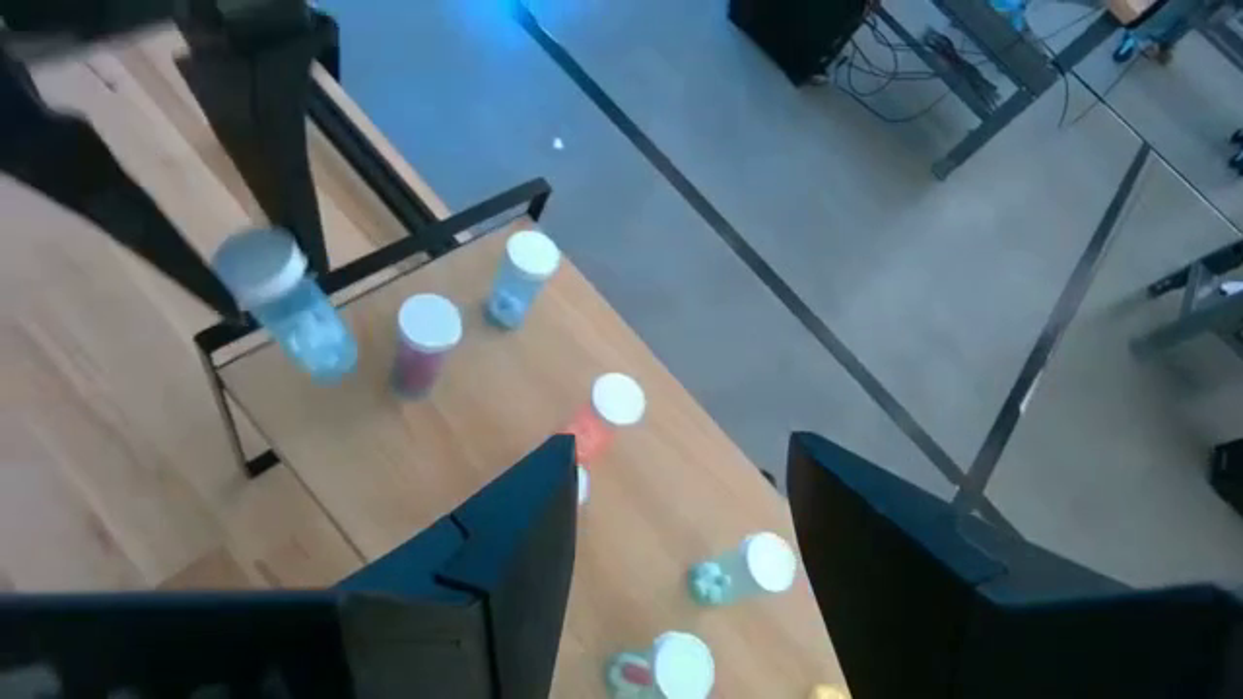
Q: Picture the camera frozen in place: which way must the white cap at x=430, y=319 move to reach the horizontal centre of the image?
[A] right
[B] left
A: [A]
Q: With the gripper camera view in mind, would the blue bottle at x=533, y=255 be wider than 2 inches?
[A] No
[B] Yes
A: [A]
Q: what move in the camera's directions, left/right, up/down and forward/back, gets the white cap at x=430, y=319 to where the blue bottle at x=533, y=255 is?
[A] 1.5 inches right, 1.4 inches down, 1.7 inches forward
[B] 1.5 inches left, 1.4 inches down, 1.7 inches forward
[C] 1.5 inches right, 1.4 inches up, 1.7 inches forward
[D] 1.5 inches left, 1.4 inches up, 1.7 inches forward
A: [C]
